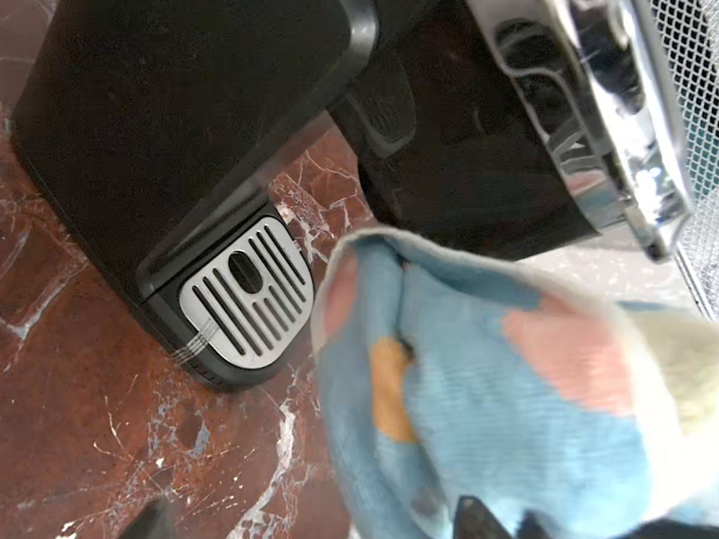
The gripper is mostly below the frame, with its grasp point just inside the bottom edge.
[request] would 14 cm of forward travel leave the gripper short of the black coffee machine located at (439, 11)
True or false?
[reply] false
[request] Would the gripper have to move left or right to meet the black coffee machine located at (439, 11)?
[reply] right
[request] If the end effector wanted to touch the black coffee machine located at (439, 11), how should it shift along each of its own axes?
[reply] right by 3.4 cm; up by 9.4 cm; forward by 7.2 cm
